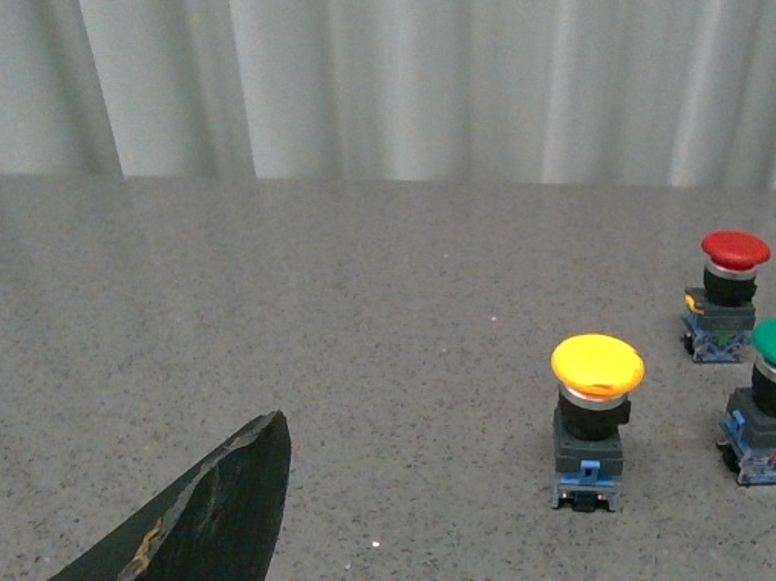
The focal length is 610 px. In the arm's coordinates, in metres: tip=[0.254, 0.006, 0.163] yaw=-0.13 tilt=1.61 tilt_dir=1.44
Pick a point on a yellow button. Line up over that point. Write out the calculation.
Yellow button: pixel (597, 415)
Where the gripper would land: below the picture
Error right in the picture ≈ 0.043 m
Error up in the picture ≈ 0.121 m
Picture right, in the arm's axes = (cos(yaw), sin(yaw)) = (cos(-0.13), sin(-0.13)) = (0.992, -0.130)
Picture up, in the arm's axes = (-sin(yaw), cos(yaw)) = (0.130, 0.992)
Move = error right × picture right + error up × picture up = 0.043 × (0.992, -0.130) + 0.121 × (0.130, 0.992) = (0.058, 0.114) m
New position = tip + move = (0.254, 0.006) + (0.058, 0.114) = (0.312, 0.120) m
Distance to move = √(0.058² + 0.114²) = 0.128 m
Lined up already (within 0.02 m)? 0.128 ≥ 0.02, so no
